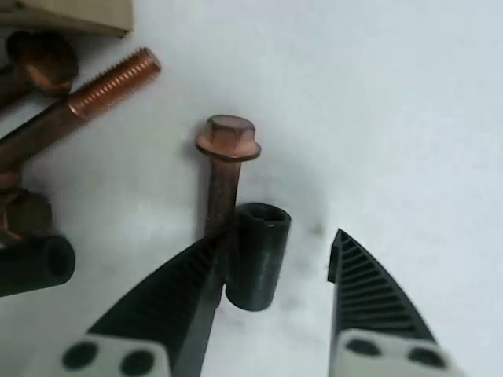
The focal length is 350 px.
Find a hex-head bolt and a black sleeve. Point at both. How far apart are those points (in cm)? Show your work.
Hex-head bolt: at (226, 150), depth ≈ 12.1 cm
Black sleeve: at (258, 254), depth ≈ 12.5 cm
Gap in the image plane ≈ 3.8 cm
Depth gap = 12.5 - 12.1 = 0.4 cm
Straight-line distance = √(gap in the image plane² + depth gap²) = √(3.8² + 0.4²) = 3.8 cm
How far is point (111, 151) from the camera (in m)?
0.136
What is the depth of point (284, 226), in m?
0.123
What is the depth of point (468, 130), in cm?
12.9
